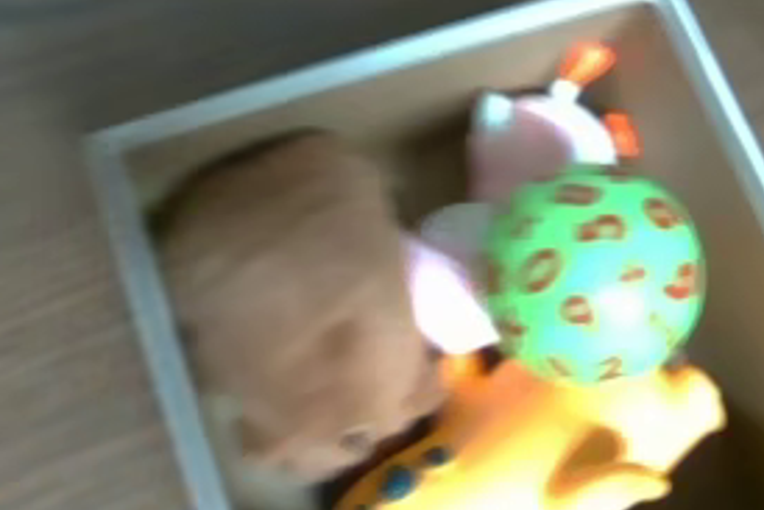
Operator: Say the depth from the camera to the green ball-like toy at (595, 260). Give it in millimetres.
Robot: approx. 263 mm
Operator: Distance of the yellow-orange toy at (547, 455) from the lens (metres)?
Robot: approx. 0.279 m
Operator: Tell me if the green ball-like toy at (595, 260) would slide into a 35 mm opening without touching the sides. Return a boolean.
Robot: false
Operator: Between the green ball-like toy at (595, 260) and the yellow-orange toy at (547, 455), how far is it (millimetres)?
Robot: approx. 65 mm
